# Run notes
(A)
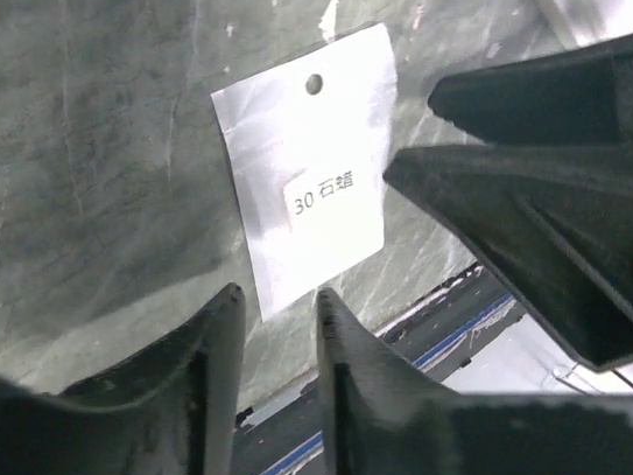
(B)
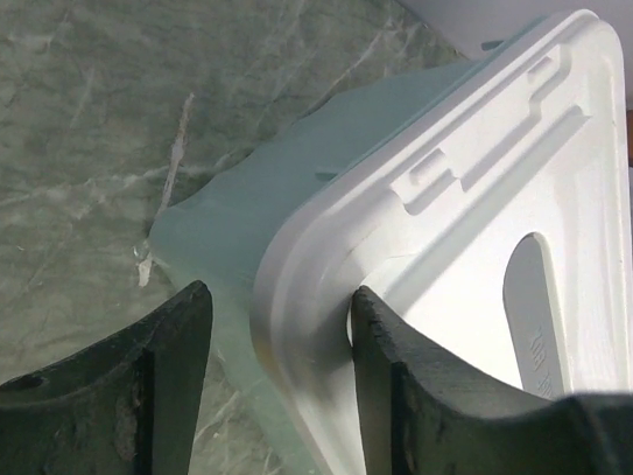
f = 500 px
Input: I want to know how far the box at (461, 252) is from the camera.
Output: The depth is 6.6 inches.
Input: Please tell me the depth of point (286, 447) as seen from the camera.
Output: The camera is 13.7 inches from point (286, 447).
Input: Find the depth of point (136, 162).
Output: About 9.8 inches.
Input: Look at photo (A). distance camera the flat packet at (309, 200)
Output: Depth: 6.7 inches.
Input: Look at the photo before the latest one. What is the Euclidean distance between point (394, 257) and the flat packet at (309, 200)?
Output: Best guess: 3.0 inches.
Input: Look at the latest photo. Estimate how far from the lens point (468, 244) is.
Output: That's 6.7 inches.
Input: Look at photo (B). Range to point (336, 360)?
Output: The camera is 5.4 inches from point (336, 360).
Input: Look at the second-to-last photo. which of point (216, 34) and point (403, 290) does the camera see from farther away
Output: My answer is point (403, 290).
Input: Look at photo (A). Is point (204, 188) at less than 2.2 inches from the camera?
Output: no
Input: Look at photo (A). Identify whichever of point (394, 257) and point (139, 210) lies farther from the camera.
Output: Point (394, 257) is the more distant one.
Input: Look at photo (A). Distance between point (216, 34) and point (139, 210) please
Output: Around 1.9 inches, point to point.
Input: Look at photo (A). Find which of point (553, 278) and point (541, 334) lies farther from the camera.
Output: Farther: point (541, 334)
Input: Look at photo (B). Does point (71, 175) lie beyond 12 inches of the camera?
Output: no
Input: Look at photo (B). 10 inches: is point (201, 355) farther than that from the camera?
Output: no
